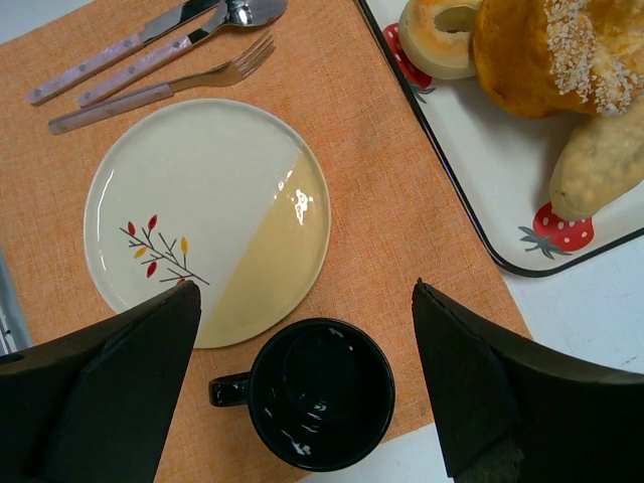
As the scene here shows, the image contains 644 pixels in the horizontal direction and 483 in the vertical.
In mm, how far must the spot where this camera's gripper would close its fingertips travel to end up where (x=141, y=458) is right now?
74

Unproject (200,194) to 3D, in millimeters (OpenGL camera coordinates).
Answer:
(-103, 45, -334)

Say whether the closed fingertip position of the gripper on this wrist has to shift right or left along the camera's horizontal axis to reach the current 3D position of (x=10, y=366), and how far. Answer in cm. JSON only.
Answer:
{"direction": "left", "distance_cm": 4.9}

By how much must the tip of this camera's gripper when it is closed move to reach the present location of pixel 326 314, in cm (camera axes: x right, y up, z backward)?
(1.0, -3.8, -17.1)

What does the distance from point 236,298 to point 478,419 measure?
0.255 metres

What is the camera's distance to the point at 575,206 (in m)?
0.288

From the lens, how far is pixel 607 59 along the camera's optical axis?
247 millimetres

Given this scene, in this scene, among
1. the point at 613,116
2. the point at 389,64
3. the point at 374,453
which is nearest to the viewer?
the point at 613,116

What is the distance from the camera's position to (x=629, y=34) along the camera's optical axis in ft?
0.868

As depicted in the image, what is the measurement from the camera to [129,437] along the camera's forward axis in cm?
9.5

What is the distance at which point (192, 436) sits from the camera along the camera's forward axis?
315 mm

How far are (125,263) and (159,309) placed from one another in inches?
9.76

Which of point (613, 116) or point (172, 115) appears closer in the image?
point (613, 116)

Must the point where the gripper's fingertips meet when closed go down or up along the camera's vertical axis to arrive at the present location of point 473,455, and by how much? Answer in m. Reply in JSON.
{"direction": "down", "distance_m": 0.032}

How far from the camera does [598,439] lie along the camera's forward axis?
2.17 inches

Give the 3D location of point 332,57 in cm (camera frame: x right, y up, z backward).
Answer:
(0.9, 16.6, -34.4)

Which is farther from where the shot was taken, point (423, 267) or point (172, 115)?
point (172, 115)

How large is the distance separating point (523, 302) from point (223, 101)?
303mm

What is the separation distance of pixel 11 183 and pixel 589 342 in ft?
1.677

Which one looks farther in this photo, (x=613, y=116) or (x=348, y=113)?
(x=348, y=113)

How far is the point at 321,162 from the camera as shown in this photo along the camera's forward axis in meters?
0.336

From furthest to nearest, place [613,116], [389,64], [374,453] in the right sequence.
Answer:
[389,64], [374,453], [613,116]

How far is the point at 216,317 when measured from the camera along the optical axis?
1.047 feet

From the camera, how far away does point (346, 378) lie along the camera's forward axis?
0.306 m

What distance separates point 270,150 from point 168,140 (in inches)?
3.55

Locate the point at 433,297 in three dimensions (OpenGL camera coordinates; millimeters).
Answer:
(36, -16, -127)

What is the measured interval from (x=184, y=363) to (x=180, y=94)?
291mm
